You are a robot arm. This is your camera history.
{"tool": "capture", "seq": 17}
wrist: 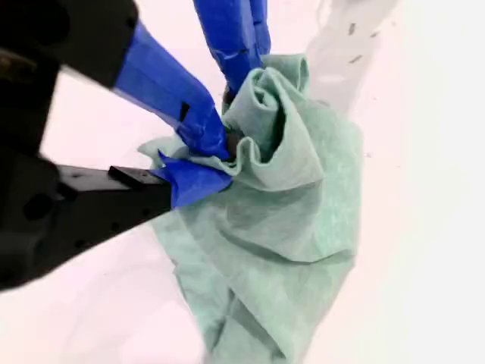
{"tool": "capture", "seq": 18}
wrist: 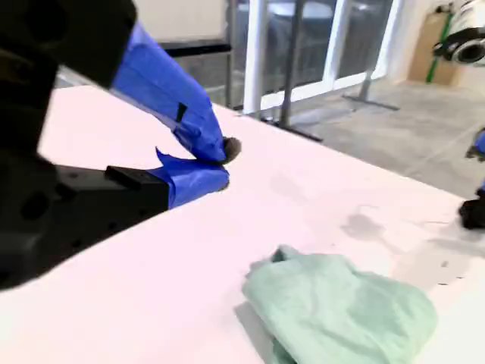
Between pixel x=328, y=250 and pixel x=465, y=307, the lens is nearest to pixel x=465, y=307.
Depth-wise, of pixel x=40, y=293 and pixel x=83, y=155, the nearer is pixel x=40, y=293.
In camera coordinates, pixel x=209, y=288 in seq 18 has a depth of 27.8 cm.
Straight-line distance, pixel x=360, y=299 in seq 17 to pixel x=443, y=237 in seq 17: 5.7 cm.
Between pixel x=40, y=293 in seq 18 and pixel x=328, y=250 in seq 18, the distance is 25.4 cm.
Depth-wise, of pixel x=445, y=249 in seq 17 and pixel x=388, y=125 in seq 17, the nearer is pixel x=445, y=249 in seq 17.
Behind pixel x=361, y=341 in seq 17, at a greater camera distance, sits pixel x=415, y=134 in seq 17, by 3.8 cm.
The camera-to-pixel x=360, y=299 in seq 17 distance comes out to 17.6 cm.
